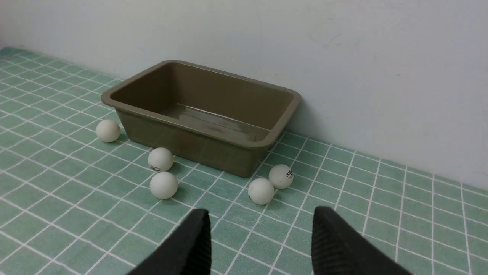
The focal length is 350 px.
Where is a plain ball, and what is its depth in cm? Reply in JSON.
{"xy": [107, 130], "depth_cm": 60.6}
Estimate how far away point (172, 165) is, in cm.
58.8
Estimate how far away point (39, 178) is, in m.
0.528
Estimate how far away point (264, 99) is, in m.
0.692
